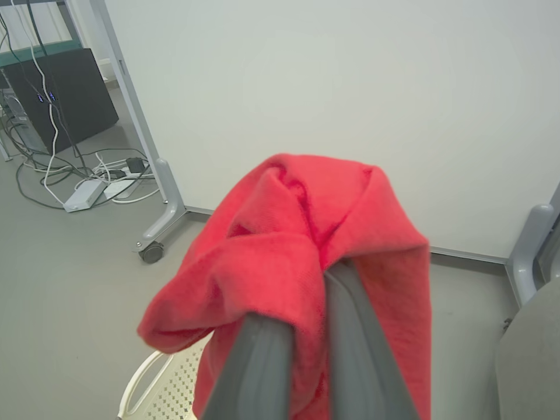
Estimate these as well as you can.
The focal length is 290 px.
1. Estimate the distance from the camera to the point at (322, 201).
~3 inches
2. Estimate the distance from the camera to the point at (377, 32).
~18 inches
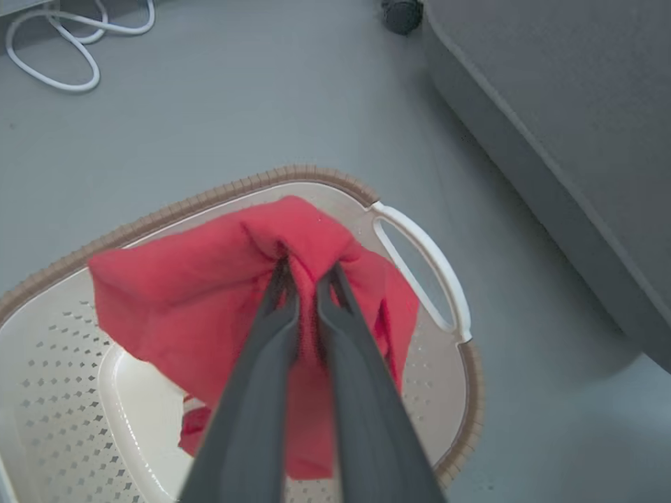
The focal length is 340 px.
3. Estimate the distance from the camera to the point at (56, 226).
~13 inches
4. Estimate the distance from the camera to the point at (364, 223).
~10 inches
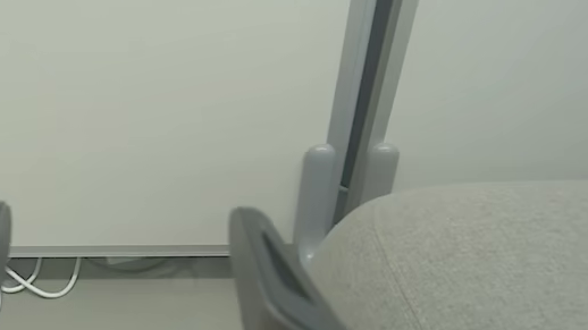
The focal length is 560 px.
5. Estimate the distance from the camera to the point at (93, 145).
~27 inches
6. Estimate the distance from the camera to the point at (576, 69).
~30 inches
